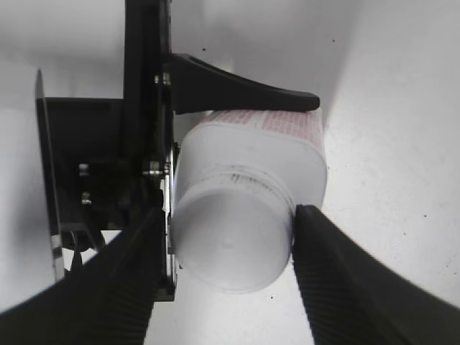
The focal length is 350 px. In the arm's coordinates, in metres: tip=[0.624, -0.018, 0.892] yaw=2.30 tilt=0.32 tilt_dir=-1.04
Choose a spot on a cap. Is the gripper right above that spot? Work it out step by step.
Cap: pixel (231, 241)
Going straight down, the gripper lands at: (228, 233)
Gap right in the image ~ 0.003 m
Gap up in the image ~ 0.004 m
Image right, in the arm's axes = (cos(yaw), sin(yaw)) = (cos(2.30), sin(2.30)) = (-0.666, 0.746)
Image up, in the arm's axes = (-sin(yaw), cos(yaw)) = (-0.746, -0.666)
Move = gap right * image right + gap up * image up = 0.003 * (-0.666, 0.746) + 0.004 * (-0.746, -0.666) = (-0.005, 0.000) m
Target = tip + move = (0.624, -0.018) + (-0.005, 0.000) = (0.619, -0.018) m
Length of the move = sqrt((-0.005)**2 + 0.000**2) = 0.005 m
Lined up (within 0.02 m)? 0.005 < 0.02, so yes
